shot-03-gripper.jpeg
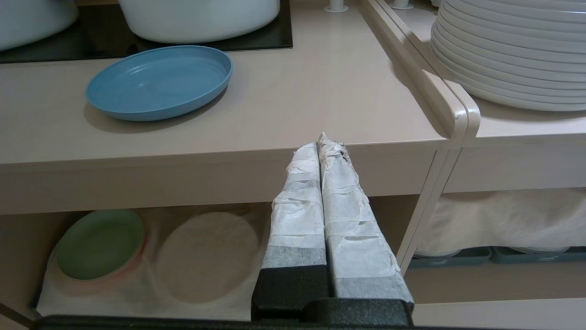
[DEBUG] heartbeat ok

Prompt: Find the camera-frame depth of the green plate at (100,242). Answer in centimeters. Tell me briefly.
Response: Looks like 70.0 centimeters.

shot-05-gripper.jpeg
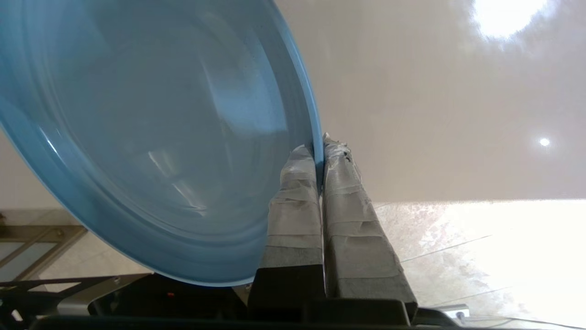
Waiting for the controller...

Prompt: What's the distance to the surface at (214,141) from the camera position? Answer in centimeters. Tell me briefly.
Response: 18.3 centimeters.

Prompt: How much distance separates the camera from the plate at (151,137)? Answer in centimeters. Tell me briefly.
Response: It's about 19.1 centimeters away.

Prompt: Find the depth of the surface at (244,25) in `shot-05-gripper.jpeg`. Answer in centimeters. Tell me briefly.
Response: 13.7 centimeters.

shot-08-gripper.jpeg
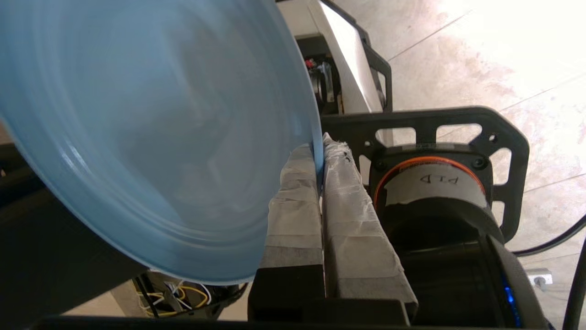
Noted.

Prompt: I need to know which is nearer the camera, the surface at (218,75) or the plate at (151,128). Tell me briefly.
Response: The surface at (218,75), by the look of it.

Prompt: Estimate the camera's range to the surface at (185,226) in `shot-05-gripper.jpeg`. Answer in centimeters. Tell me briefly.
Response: 20.0 centimeters.

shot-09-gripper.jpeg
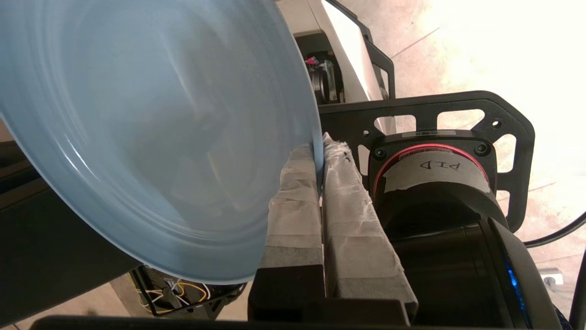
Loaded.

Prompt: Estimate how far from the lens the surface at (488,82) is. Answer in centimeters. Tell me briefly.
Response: Depth: 93.5 centimeters.

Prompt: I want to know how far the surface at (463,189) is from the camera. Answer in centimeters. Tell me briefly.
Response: Close to 18.7 centimeters.

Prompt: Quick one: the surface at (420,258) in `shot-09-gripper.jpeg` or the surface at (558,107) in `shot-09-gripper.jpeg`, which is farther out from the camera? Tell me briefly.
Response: The surface at (558,107) in `shot-09-gripper.jpeg` is deeper.

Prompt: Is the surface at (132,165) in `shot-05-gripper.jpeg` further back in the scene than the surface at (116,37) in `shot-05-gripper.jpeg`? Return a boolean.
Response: true

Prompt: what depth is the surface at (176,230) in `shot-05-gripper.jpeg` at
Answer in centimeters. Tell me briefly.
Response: About 20.0 centimeters.

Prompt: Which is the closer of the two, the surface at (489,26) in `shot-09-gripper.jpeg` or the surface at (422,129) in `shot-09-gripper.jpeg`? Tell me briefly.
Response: The surface at (422,129) in `shot-09-gripper.jpeg` sits closer.

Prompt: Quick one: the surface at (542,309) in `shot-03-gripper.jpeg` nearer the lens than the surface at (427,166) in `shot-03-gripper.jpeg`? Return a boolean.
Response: false

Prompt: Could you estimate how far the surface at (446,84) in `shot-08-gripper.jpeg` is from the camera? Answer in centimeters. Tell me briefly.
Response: 98.2 centimeters from the camera.

